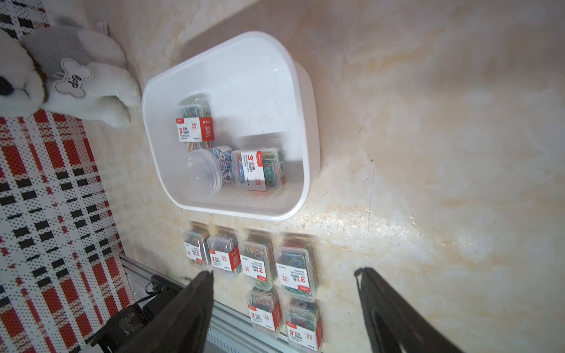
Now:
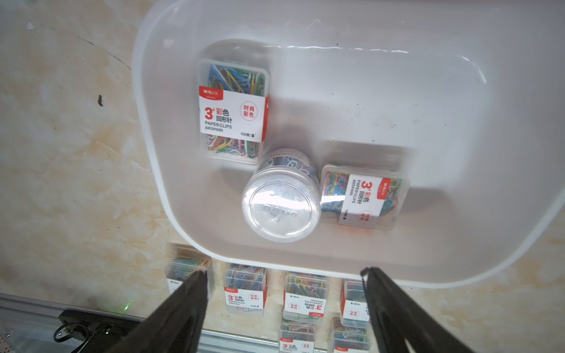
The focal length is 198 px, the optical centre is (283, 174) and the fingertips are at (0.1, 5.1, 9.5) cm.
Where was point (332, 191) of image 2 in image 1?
[237, 165]
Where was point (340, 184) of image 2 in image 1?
[239, 160]
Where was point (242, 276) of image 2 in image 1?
[217, 241]
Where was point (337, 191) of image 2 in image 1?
[239, 165]
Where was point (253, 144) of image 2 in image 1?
[200, 143]
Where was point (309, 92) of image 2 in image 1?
[226, 111]
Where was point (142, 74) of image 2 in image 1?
[145, 117]
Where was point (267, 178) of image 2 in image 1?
[193, 156]
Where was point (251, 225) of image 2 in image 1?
[191, 184]
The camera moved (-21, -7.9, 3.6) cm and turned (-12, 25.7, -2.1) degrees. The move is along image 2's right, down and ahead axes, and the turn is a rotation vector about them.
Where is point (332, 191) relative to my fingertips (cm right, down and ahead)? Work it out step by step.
Match in image 1: (237, 165)
Lens distortion: small
Without the rotation = (237, 165) rotated by (12, -25.7, 2.1) degrees = (121, 110)
Parallax in x = 121 - 332 = -211 px
Pixels from centre = 121 - 283 = -162 px
Depth = (focal length * move right - pixels from centre * move ahead) / parallax = (198 * (-21) - (-162) * 3.6) / (-211) = (-4158 - (-583.2)) / (-211) = -3574.8 / (-211) = 16.9 cm
Right of the camera = (x - centre x) * depth / focal length = (332 - 283) * 16.9 / 198 = 4.2 cm
Down from the camera = (y - centre y) * depth / focal length = (191 - 174) * 16.9 / 198 = 1.5 cm
Offset = (right, down, depth) - fingertips = (4.2, 1.5, 16.9) - (0.1, 5.1, 9.5) = (4.1, -3.6, 7.4) cm
Would the fingertips close on that exact spot? no
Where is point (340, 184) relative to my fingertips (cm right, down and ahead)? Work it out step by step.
Match in image 1: (239, 160)
Lens distortion: small
Without the rotation = (239, 160) rotated by (12, -25.7, 2.1) degrees = (123, 103)
Parallax in x = 123 - 340 = -217 px
Pixels from centre = 123 - 283 = -160 px
Depth = (focal length * move right - pixels from centre * move ahead) / parallax = (198 * (-21) - (-160) * 3.6) / (-217) = (-4158 - (-576)) / (-217) = -3582 / (-217) = 16.5 cm
Right of the camera = (x - centre x) * depth / focal length = (340 - 283) * 16.5 / 198 = 4.8 cm
Down from the camera = (y - centre y) * depth / focal length = (184 - 174) * 16.5 / 198 = 0.8 cm
Offset = (right, down, depth) - fingertips = (4.8, 0.8, 16.5) - (0.1, 5.1, 9.5) = (4.7, -4.3, 7.0) cm
Would the fingertips close on that exact spot? no
